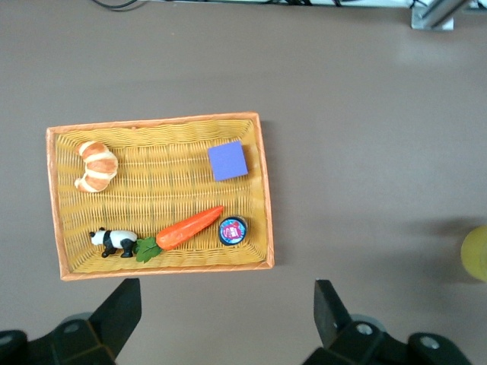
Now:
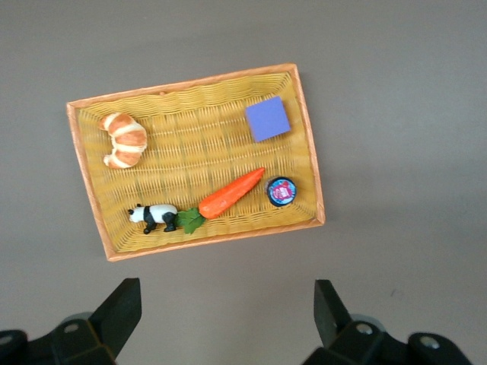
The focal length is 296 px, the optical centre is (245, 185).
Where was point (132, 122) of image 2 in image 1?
[105, 150]
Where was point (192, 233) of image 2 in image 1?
[146, 261]
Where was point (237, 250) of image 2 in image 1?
[191, 284]
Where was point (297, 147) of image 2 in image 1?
[255, 189]
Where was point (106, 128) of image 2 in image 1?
[81, 153]
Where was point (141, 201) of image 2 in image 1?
[106, 225]
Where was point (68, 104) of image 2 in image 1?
[48, 129]
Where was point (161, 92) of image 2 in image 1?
[133, 126]
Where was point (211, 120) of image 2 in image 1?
[179, 156]
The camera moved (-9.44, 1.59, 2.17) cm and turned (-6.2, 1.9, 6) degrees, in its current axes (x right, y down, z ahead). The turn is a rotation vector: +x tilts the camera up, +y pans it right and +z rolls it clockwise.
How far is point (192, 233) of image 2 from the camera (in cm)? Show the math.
Same point in image 1: (146, 261)
Lens distortion: small
With the camera's turn undone = (146, 261) rotated by (6.2, -1.9, -6) degrees = (144, 239)
Shift in x = 144 - 192 = -48 px
Pixels from centre = 144 - 245 = -101 px
Depth = (focal length × move right - pixels from centre × move ahead) / shift = (296 × (-9.44) - (-101) × 2.17) / (-48) = (-2794.24 - (-219.17)) / (-48) = -2575.07 / (-48) = 53.6 cm
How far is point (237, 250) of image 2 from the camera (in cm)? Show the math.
Same point in image 1: (191, 284)
Lens distortion: small
With the camera's turn undone = (191, 284) rotated by (6.2, -1.9, -6) degrees = (191, 255)
Shift in x = 191 - 237 = -46 px
Pixels from centre = 191 - 245 = -54 px
Depth = (focal length × move right - pixels from centre × move ahead) / shift = (296 × (-9.44) - (-54) × 2.17) / (-46) = (-2794.24 - (-117.18)) / (-46) = -2677.06 / (-46) = 58.2 cm
